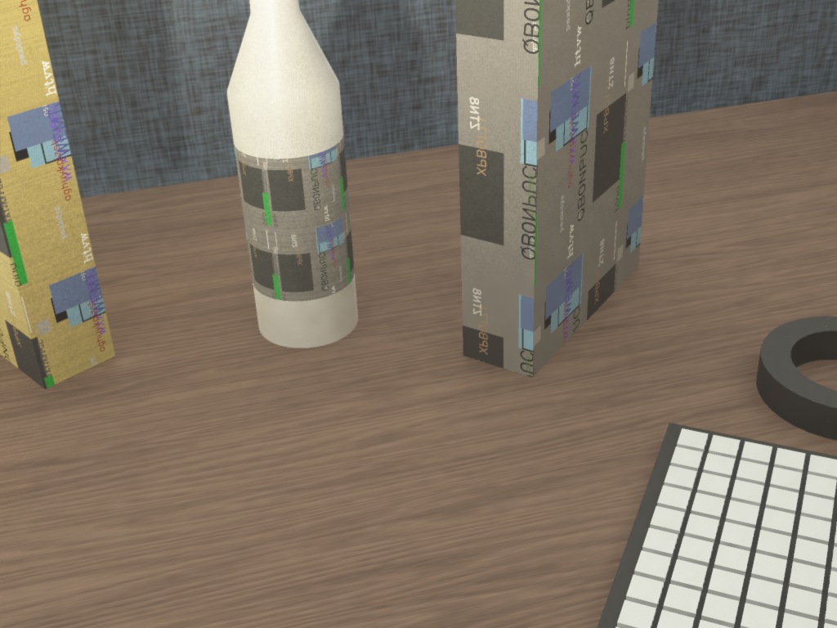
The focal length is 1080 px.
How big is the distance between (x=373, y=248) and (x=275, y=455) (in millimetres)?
285

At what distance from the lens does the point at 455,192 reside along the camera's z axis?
101.9 cm

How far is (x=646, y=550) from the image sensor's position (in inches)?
22.97

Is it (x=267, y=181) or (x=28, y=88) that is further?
(x=267, y=181)

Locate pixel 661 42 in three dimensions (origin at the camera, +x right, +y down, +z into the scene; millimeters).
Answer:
(264, -295, 1177)

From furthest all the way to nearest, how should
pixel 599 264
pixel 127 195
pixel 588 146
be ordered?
pixel 127 195, pixel 599 264, pixel 588 146

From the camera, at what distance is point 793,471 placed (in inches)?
24.85

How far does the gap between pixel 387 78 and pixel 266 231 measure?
0.41 meters

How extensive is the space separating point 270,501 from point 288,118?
0.808 ft

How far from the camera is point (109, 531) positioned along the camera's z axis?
63.6 centimetres

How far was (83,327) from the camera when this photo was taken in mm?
769

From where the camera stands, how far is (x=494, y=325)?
29.49 inches

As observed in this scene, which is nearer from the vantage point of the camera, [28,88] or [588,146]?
[28,88]

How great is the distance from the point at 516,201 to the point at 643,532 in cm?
22.3

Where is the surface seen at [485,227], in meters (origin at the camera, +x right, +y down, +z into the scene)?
(0.044, -0.057, 0.714)

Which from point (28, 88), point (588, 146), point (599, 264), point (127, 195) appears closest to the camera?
point (28, 88)

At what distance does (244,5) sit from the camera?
3.418ft

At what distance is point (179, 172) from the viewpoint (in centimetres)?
110.8

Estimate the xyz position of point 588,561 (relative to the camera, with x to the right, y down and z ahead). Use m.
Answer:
(0.094, 0.137, 0.599)

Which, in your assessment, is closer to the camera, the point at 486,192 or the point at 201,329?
the point at 486,192

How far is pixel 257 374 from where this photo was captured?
2.526 ft

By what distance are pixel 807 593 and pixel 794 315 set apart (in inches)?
12.08

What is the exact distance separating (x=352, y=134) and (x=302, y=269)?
0.40m
